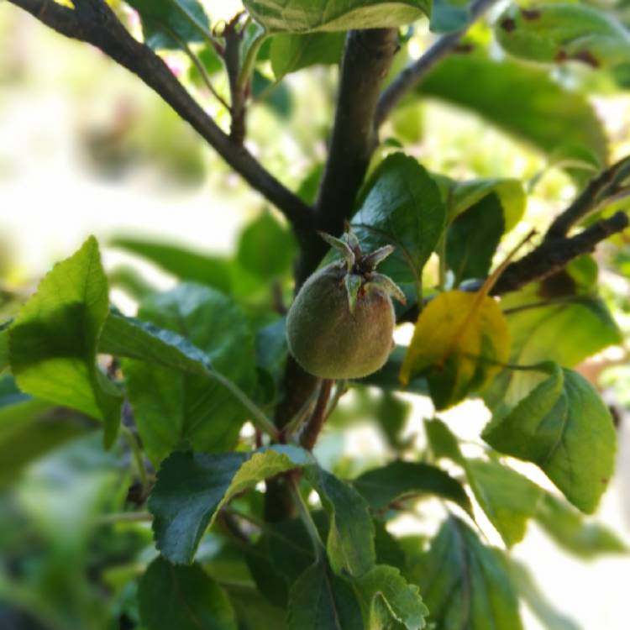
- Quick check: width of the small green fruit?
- roughly 26 millimetres
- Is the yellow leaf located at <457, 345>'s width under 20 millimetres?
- no
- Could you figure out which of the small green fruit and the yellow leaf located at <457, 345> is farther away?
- the yellow leaf
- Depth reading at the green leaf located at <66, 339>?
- roughly 321 millimetres
